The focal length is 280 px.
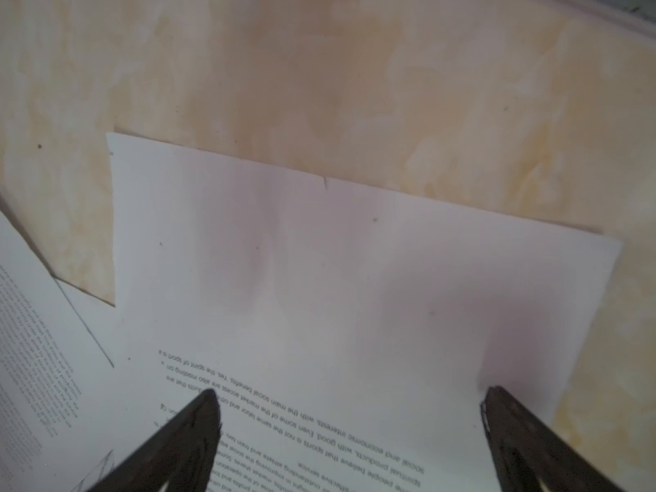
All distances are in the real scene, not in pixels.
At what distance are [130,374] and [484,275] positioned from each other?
198 mm

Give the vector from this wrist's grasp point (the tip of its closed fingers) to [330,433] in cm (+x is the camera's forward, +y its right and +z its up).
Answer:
(3.2, -0.6, -3.0)

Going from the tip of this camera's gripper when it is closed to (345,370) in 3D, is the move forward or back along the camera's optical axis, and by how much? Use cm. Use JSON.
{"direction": "forward", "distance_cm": 2.4}

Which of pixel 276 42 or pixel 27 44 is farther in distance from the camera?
pixel 27 44

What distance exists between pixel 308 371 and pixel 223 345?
0.047m

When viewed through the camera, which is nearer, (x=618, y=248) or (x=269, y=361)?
(x=618, y=248)

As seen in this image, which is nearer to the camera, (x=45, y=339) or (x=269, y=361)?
(x=269, y=361)

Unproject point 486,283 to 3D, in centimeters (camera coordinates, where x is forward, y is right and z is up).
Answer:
(9.1, 5.5, -1.2)

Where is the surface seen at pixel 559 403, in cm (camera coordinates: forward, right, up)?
(8.7, 8.0, -5.1)

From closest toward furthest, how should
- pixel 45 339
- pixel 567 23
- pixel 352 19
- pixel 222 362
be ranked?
1. pixel 567 23
2. pixel 352 19
3. pixel 222 362
4. pixel 45 339

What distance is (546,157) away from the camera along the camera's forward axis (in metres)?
0.079

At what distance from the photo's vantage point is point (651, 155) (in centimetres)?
7.0

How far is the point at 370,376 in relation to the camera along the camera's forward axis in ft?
0.373

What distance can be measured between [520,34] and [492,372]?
0.104 meters

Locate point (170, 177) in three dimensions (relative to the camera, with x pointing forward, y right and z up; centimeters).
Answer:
(13.8, -7.4, 3.1)

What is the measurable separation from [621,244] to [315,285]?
103mm

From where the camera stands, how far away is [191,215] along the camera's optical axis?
13.6 centimetres

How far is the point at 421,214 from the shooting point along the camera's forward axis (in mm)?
96

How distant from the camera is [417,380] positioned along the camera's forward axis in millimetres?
106

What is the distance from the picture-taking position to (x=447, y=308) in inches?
3.83

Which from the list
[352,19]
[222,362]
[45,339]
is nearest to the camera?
[352,19]

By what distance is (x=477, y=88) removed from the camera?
0.084m

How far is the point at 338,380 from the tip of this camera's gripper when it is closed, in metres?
0.026

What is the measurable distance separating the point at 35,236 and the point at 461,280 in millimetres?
245

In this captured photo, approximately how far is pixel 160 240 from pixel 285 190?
76 millimetres

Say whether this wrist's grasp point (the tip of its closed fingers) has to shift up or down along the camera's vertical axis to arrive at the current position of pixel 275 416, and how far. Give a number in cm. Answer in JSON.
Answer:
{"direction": "down", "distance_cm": 2.7}

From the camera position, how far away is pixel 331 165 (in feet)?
0.347
